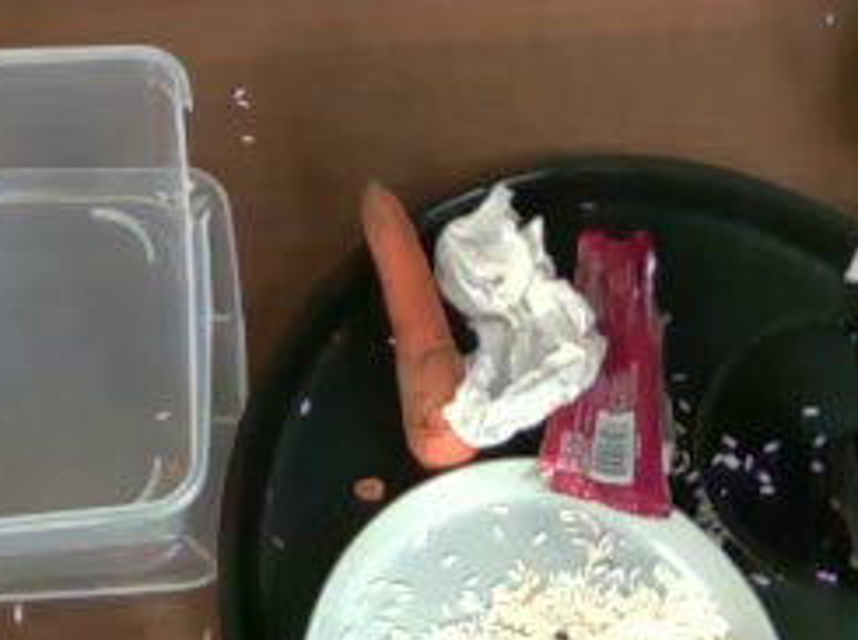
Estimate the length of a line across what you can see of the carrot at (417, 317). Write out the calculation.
True size ~ 12.0 cm
Endpoints: (393, 193), (447, 467)
Size in pixels = sqrt((447 - 393)**2 + (467 - 193)**2) = 279 px
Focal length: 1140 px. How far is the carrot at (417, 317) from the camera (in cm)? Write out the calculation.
Distance from the camera = focal length * true size / size in pixels = 1140 * 12.0 / 279 = 49.0 cm
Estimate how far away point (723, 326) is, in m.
0.516
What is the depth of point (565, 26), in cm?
60.1
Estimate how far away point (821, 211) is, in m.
0.526
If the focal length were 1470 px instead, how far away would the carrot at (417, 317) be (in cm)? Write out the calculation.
Distance from the camera = focal length * true size / size in pixels = 1470 * 12.0 / 279 = 63.2 cm
